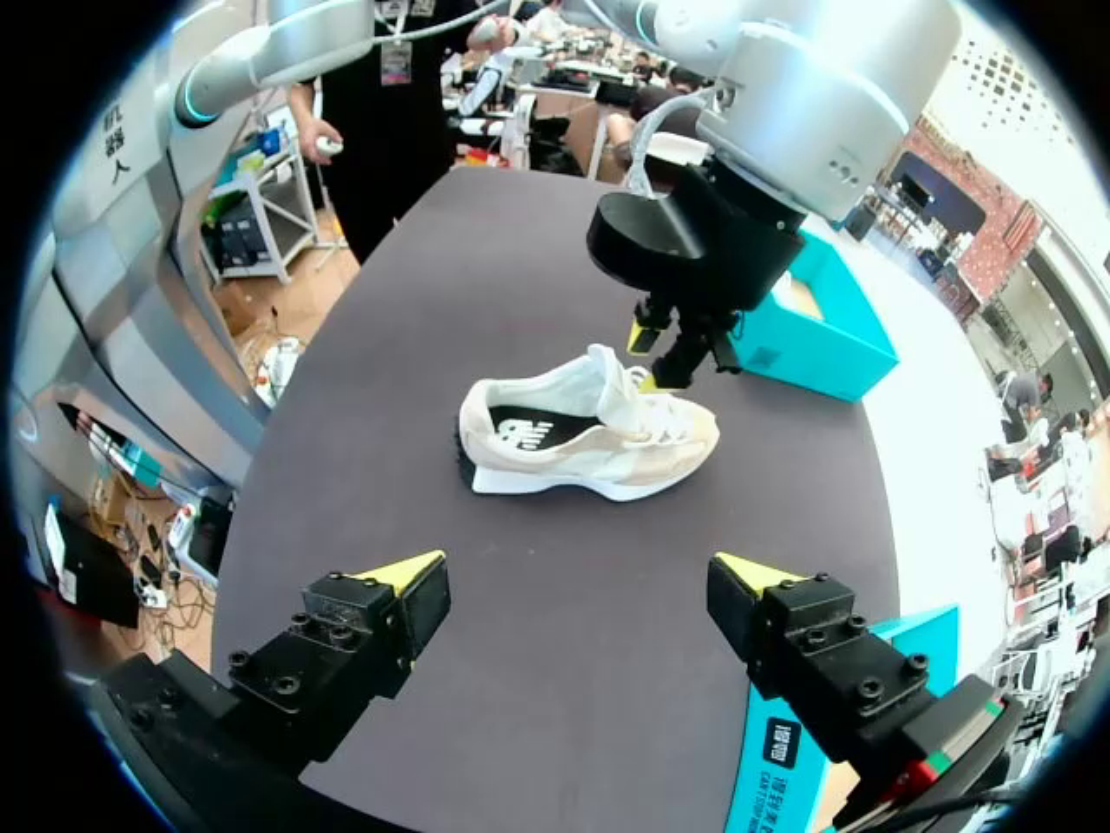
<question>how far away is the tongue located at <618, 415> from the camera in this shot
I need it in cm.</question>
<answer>33.0 centimetres</answer>
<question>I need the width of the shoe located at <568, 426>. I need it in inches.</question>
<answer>5.5 inches</answer>
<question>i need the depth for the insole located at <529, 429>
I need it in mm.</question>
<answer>375 millimetres</answer>
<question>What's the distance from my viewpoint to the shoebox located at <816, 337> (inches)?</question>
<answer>17.6 inches</answer>
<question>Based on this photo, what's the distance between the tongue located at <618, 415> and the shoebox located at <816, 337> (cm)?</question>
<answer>35.5 centimetres</answer>
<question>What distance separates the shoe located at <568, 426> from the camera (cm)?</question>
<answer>38.6 centimetres</answer>
